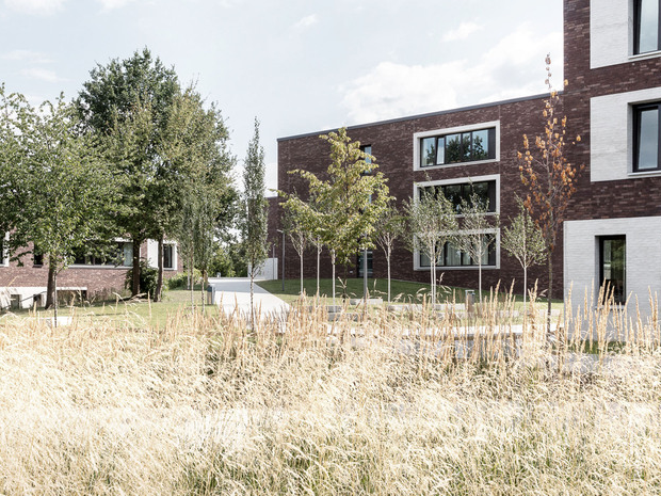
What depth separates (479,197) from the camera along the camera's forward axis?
110 ft

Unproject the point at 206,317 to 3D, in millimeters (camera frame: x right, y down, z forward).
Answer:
(-1781, 990, 8782)

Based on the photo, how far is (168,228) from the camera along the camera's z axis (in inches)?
1043

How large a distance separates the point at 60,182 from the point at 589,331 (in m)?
17.3

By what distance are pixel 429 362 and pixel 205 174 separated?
67.1 ft

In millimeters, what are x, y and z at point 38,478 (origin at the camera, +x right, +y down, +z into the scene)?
(-2177, 1720, 4490)

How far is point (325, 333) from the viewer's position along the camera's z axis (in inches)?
312

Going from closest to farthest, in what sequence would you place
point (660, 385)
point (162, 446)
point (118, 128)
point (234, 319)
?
point (162, 446)
point (660, 385)
point (234, 319)
point (118, 128)

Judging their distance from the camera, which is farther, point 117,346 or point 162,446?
point 117,346

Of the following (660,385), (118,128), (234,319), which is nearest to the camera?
(660,385)

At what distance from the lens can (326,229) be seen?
2206 centimetres

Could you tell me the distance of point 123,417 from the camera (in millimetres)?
5475

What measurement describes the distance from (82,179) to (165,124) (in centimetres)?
845

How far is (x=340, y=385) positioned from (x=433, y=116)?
99.2 feet

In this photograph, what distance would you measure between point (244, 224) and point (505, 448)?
15.9 metres

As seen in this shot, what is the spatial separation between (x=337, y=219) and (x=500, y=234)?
13664 mm

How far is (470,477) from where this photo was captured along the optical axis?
4.79m

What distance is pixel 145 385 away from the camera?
21.5ft

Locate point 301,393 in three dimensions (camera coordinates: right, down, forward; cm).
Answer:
(-30, 145, 622)

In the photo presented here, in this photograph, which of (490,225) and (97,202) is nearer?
(97,202)

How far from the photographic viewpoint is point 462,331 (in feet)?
36.5

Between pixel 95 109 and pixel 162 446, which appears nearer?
pixel 162 446

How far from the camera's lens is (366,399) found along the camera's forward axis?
5.89m
